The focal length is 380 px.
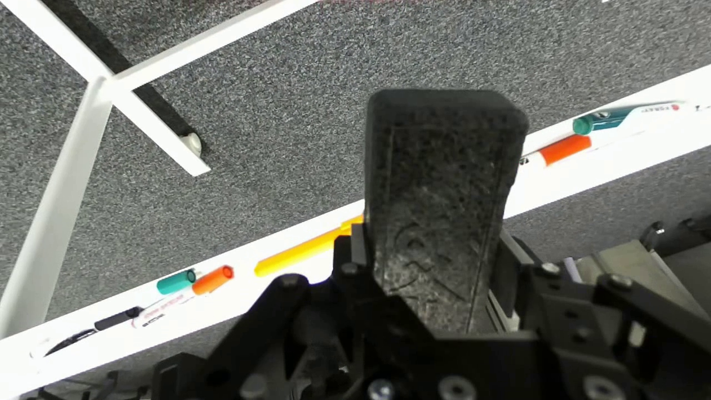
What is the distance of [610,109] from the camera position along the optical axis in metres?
0.324

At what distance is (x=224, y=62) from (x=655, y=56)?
1.473 metres

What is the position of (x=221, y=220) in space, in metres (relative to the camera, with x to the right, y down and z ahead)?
(-0.517, 0.086, 1.536)

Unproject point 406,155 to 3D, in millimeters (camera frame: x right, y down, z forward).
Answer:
(20, -15, 130)

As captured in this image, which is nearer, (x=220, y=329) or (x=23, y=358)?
(x=23, y=358)

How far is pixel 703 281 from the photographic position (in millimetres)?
2585

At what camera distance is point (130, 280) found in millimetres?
1722

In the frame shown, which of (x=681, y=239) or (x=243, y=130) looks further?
(x=681, y=239)

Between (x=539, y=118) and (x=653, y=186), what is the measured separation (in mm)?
1132

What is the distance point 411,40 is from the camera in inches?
43.60

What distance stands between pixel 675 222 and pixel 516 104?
1.965 metres

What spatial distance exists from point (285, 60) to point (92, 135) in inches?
20.58

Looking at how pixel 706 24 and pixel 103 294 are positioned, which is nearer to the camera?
pixel 706 24

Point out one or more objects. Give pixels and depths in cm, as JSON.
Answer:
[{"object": "board eraser", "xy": [441, 189], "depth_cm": 13.6}]

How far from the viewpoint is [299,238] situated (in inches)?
14.77

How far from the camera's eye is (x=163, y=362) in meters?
2.468

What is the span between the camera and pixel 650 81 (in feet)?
4.743

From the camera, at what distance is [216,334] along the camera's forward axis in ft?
7.754
